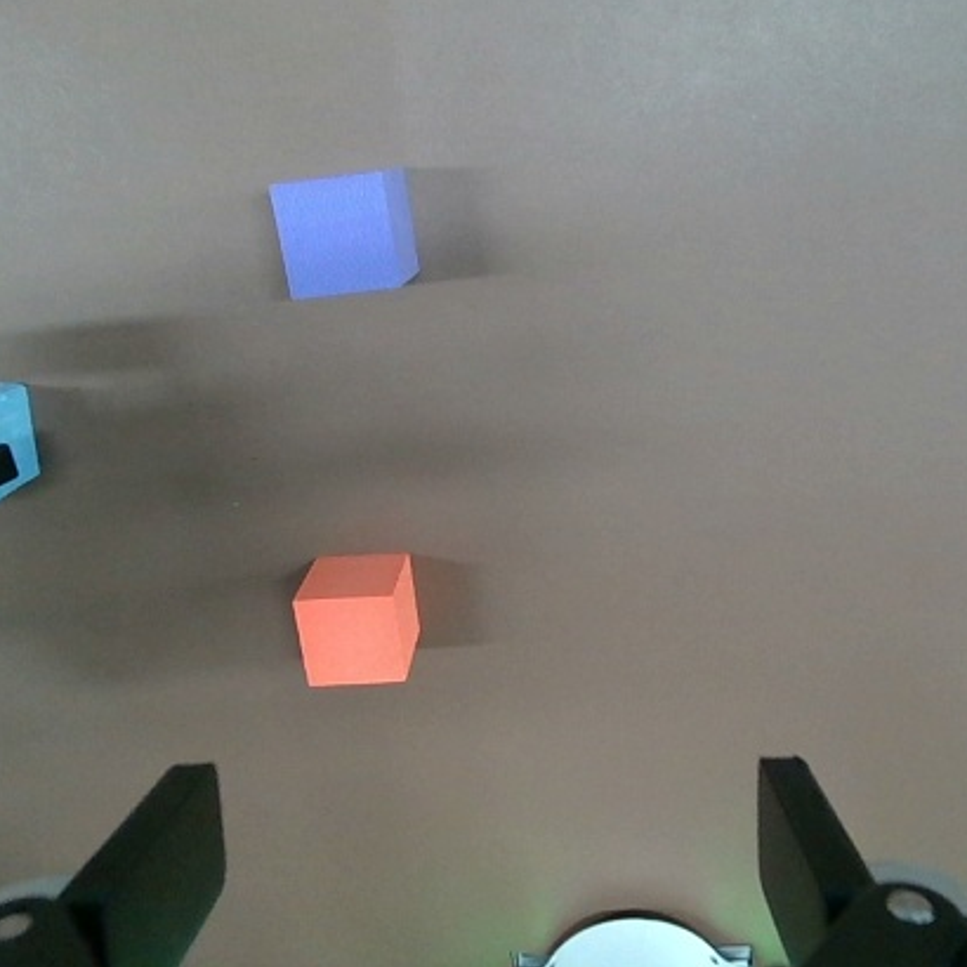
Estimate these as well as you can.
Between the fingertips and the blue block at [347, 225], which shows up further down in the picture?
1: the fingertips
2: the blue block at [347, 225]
1
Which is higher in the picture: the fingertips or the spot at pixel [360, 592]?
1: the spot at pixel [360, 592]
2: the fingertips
1
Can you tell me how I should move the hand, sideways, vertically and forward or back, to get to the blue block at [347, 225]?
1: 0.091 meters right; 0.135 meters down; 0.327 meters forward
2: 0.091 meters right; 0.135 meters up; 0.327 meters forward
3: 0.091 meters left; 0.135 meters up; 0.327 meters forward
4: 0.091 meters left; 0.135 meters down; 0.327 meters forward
3
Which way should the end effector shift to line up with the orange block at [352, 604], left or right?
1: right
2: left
2
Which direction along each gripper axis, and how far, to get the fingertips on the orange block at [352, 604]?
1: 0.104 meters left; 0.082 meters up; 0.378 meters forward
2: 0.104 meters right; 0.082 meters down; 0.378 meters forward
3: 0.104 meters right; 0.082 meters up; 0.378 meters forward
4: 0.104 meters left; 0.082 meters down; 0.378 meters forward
4
